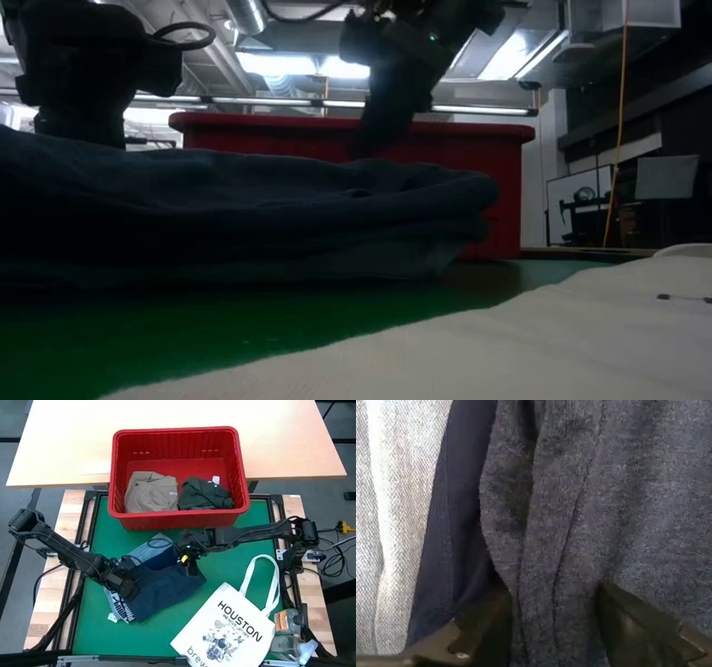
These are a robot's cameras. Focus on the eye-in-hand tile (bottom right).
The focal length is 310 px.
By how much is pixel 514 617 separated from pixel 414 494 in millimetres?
55

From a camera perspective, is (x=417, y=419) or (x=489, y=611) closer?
(x=489, y=611)

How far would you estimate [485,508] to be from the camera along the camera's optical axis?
9.8cm

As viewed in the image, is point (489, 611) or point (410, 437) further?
point (410, 437)

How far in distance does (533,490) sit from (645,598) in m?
0.055

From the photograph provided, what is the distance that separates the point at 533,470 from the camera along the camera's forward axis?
9.8 cm

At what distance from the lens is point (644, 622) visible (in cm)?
7.4

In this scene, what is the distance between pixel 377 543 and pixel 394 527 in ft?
0.036

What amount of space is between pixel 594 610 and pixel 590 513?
33 millimetres

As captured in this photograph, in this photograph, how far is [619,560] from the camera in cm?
10.6

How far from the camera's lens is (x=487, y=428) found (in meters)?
0.098

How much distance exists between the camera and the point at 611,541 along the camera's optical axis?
105mm

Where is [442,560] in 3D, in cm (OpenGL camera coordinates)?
(-3.0, -0.9, -9.8)

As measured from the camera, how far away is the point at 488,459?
9.8 centimetres

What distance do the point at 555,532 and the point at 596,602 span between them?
28 millimetres

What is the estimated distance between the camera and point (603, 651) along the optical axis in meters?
0.107

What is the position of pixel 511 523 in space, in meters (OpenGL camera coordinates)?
(-0.008, 0.003, -0.099)

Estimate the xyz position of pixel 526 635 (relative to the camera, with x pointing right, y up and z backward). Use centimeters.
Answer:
(-0.3, -3.3, -9.8)

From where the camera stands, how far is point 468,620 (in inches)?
2.88

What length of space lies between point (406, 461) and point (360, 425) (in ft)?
0.075
